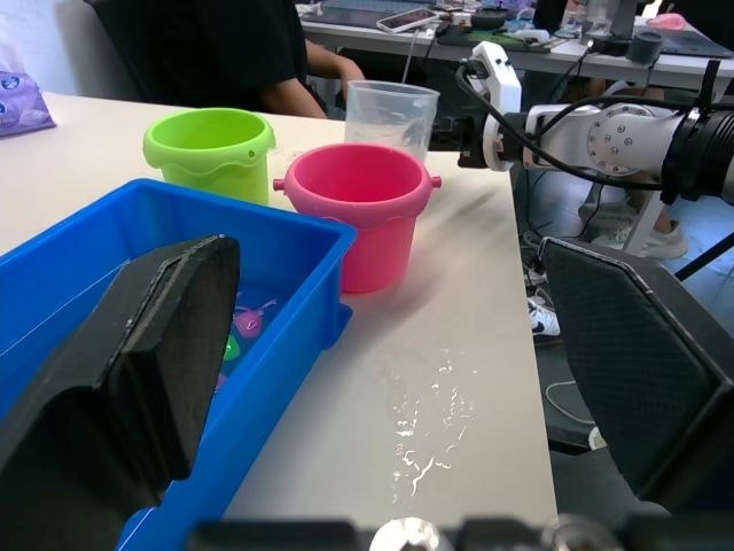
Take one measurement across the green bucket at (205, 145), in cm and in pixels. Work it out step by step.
True span ≈ 10.5 cm
Opposite edges: (146, 132), (266, 160)
Span in pixels = √((266 − 146)² + (160 − 132)²) = 123 px
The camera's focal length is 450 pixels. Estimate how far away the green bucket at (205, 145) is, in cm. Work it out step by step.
Distance from the camera = focal length × true span / span in pixels = 450 × 10.5 / 123 = 38.4 cm
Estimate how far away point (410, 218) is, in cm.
31.9
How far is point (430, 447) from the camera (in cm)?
25.7
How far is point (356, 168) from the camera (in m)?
0.384
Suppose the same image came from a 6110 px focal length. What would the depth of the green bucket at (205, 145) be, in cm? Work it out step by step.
Distance from the camera = focal length × true span / span in pixels = 6110 × 10.5 / 123 = 521.6 cm
